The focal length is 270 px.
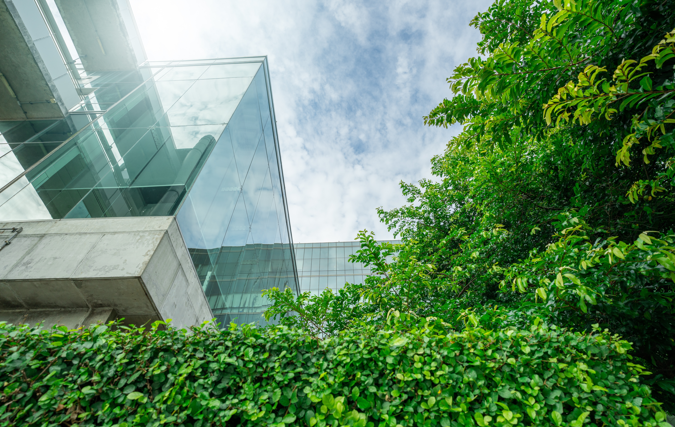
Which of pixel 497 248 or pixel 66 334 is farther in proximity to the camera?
pixel 497 248

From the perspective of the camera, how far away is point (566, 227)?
3.95m

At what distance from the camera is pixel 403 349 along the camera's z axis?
2.35 meters

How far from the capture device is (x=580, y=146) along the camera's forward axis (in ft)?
13.5

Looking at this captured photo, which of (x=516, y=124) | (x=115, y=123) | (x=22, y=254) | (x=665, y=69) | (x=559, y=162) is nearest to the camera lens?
(x=665, y=69)

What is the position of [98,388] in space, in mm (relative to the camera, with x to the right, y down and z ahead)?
(-1803, 1329, 2067)

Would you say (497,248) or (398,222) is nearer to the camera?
(497,248)

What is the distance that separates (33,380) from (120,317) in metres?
2.97

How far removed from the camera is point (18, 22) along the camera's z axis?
7.64 metres

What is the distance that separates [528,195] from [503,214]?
701 mm

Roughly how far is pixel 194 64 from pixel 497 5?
10.5 metres

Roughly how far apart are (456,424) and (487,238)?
4782mm

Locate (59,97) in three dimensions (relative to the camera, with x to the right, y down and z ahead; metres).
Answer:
(-8.73, -3.64, 8.59)

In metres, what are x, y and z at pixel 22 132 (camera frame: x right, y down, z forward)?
(-8.98, -2.29, 7.79)

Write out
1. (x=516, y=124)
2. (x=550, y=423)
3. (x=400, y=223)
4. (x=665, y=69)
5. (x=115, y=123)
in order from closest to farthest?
(x=550, y=423), (x=665, y=69), (x=516, y=124), (x=115, y=123), (x=400, y=223)

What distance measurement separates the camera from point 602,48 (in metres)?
2.76

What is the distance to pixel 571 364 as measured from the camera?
219 centimetres

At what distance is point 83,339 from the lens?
235 cm

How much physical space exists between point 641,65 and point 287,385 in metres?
3.65

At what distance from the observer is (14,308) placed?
14.7 feet

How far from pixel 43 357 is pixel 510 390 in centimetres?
370

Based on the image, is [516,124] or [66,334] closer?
[66,334]

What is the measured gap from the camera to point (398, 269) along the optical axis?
4.89 m
